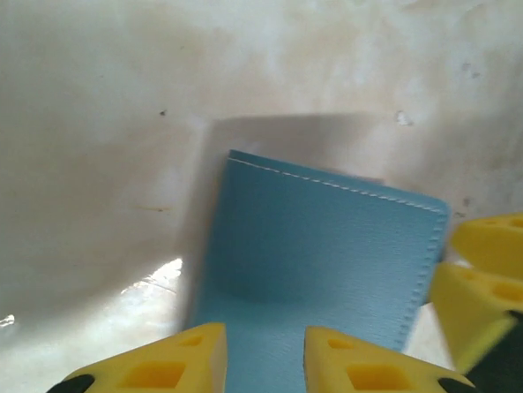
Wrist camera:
> How far ahead along the tool axis is the small teal folding wallet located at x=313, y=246 from the TCP? Give it in cm. Return JSON.
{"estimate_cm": 2.8}
> How much do the fingers need to go left or right to get in line with the small teal folding wallet? Give it in cm. Return JSON. Use signs: + is left.
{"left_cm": -1.5}
